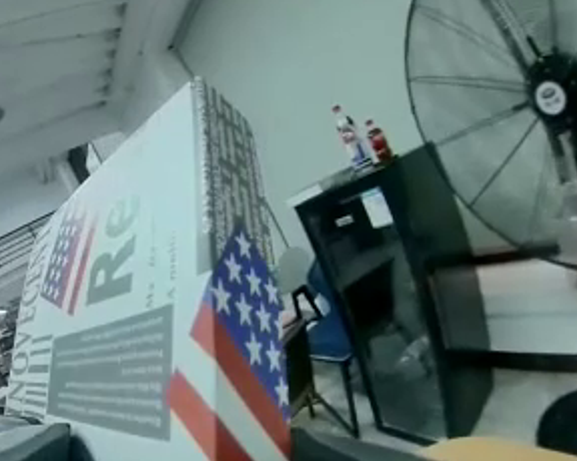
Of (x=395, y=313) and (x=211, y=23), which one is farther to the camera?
(x=211, y=23)

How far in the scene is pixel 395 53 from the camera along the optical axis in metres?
1.308

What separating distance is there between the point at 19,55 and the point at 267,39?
1.652 metres

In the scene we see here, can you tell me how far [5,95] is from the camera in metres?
1.583

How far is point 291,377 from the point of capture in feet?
3.273

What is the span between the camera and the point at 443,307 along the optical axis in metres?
0.908

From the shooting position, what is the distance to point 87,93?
2329 mm

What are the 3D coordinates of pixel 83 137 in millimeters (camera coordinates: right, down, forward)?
(-1937, -1022, 2516)

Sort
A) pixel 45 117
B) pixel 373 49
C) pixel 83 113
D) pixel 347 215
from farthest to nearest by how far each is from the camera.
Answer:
pixel 83 113, pixel 45 117, pixel 373 49, pixel 347 215

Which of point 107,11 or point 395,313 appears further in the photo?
point 107,11

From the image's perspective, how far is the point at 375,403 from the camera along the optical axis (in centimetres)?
116.7

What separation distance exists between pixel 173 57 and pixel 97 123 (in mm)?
1174

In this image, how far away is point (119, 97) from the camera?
250.2 cm

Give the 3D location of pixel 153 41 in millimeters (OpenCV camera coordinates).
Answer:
(-879, -1453, 1965)

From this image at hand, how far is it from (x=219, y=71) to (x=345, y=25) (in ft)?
3.154

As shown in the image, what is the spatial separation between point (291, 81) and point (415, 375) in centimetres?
153.3

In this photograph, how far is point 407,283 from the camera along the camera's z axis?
3.018 ft
